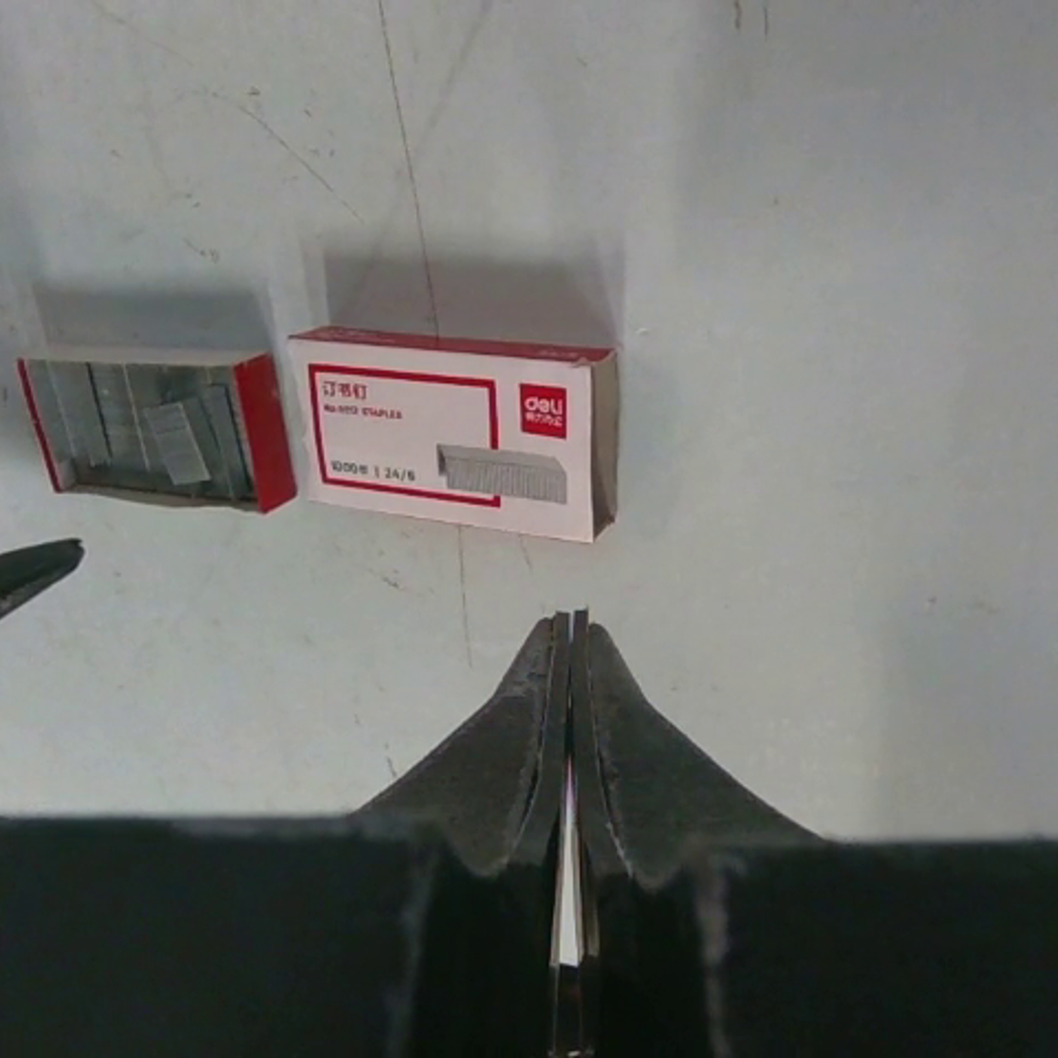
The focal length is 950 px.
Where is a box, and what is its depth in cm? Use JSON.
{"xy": [457, 430], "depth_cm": 19.0}
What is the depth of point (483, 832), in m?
0.070
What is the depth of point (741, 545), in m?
0.195
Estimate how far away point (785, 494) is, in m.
0.188
